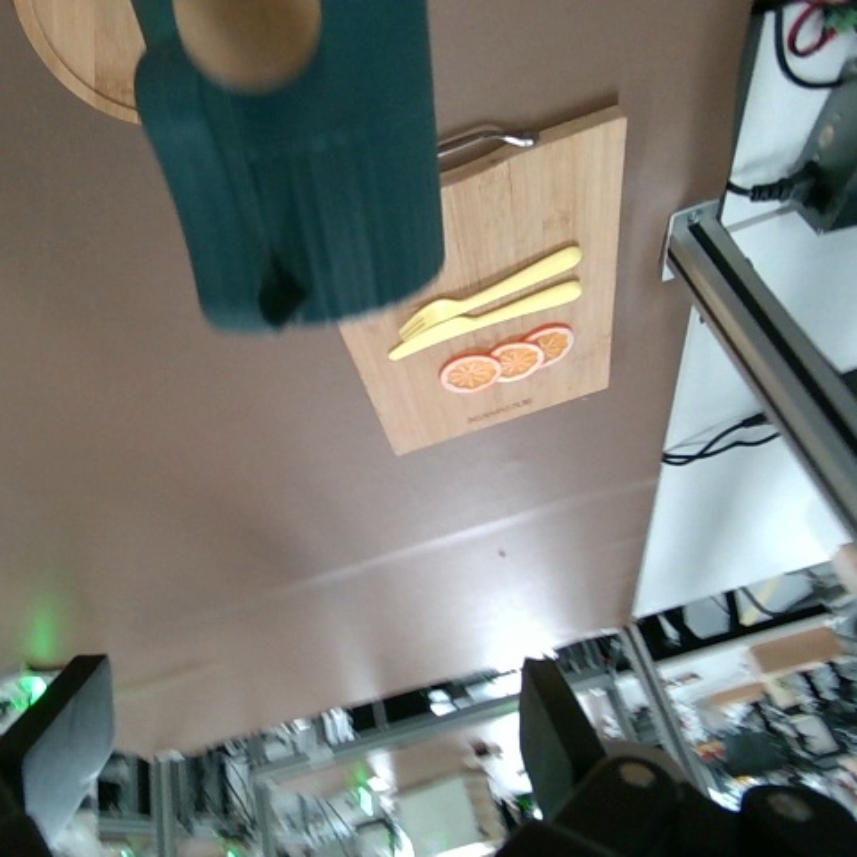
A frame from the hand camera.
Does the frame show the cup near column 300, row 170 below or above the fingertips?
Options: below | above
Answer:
above
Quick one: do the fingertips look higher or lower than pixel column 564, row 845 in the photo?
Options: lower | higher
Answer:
higher
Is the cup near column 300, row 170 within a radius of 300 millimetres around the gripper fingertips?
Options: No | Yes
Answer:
Yes
